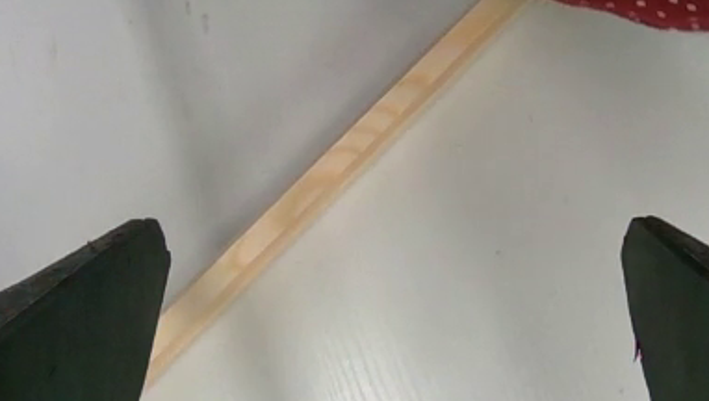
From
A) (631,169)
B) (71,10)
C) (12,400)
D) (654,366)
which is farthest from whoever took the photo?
(71,10)

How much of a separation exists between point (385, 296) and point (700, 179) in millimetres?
168

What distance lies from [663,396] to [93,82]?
0.38 metres

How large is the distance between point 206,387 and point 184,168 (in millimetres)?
112

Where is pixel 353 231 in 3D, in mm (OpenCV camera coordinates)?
(0, 15, 414)

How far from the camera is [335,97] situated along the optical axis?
42.3cm

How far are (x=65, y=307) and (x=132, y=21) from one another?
1.206ft

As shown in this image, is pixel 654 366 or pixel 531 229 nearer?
pixel 654 366

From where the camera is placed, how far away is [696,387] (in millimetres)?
113

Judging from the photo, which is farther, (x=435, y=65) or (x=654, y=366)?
(x=435, y=65)

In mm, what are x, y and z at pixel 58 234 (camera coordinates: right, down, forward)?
(-155, 17, 434)

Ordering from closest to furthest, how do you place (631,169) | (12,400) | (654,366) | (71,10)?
(12,400), (654,366), (631,169), (71,10)

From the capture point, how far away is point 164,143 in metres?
0.43

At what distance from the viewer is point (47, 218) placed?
0.44 m

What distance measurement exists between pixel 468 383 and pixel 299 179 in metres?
0.13

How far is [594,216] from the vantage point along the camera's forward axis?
0.40 m

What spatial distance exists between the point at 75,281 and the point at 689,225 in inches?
13.52

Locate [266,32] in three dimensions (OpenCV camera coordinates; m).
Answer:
(-0.048, -0.092, 0.435)

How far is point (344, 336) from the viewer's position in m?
0.41

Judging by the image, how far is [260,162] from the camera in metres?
0.42

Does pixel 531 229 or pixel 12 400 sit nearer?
pixel 12 400

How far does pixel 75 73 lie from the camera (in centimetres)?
44.7

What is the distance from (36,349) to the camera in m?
0.10
